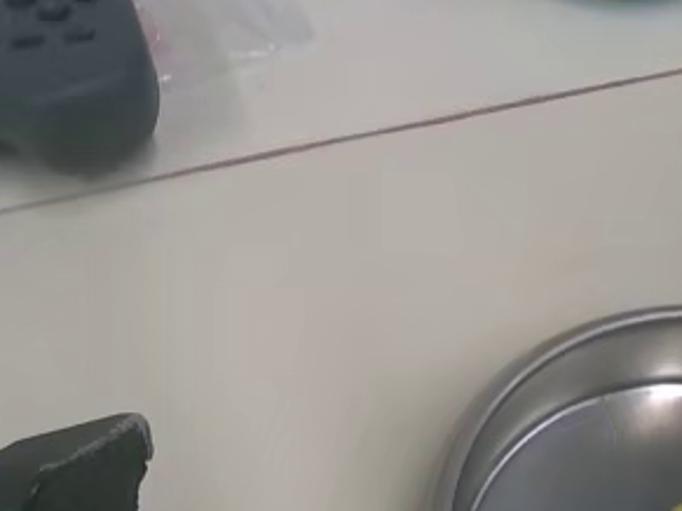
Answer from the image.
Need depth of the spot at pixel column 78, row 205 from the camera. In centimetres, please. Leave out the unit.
26.2
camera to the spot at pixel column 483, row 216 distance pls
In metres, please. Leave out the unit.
0.250
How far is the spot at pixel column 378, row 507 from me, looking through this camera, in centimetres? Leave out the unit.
18.6
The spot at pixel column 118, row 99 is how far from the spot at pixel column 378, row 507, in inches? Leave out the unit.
5.0
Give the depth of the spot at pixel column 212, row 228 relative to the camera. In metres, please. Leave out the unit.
0.252
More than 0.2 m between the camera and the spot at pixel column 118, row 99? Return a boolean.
true
